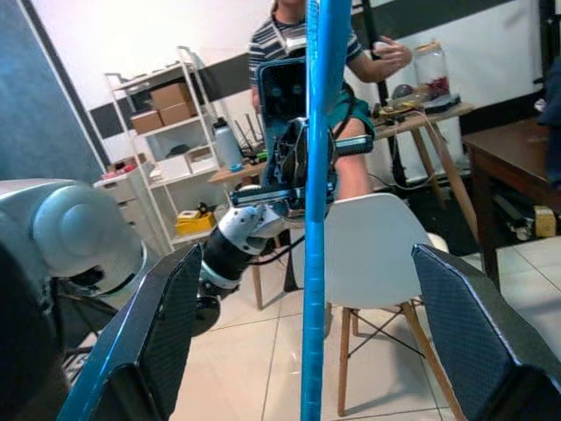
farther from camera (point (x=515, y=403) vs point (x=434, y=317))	point (x=434, y=317)
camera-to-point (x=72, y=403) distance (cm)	6
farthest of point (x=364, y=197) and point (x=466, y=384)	point (x=364, y=197)
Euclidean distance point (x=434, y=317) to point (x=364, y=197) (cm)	69
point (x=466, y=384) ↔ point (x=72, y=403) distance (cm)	8
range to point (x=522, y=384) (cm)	6
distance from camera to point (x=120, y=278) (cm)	31
